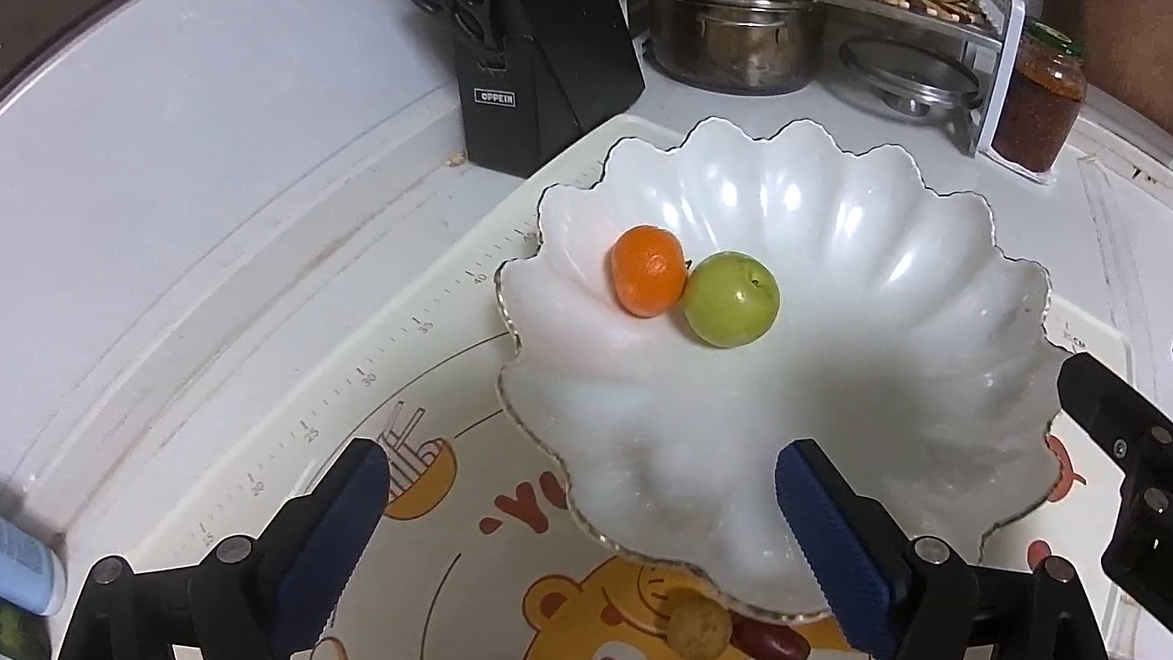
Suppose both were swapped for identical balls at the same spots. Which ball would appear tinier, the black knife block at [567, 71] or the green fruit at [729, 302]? the black knife block
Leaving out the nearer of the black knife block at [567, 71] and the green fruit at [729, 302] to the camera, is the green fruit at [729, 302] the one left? no
